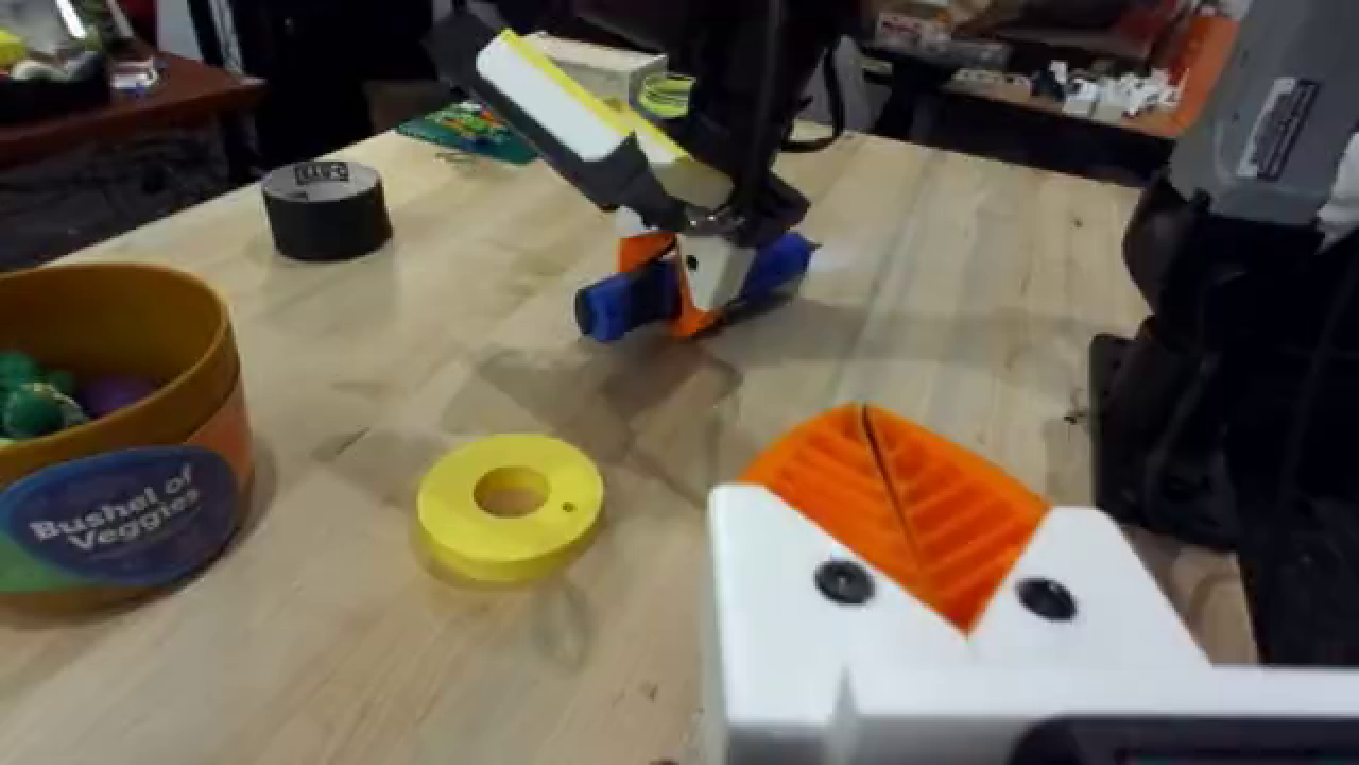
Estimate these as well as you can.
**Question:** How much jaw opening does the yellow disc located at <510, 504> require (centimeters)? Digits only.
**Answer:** 8.4

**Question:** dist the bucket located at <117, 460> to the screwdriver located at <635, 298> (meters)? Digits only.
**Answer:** 0.283

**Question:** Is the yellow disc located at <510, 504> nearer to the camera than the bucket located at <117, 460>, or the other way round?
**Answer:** bucket

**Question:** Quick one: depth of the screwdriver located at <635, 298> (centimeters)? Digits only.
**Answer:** 48.4

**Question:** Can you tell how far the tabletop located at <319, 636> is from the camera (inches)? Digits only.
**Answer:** 12.6

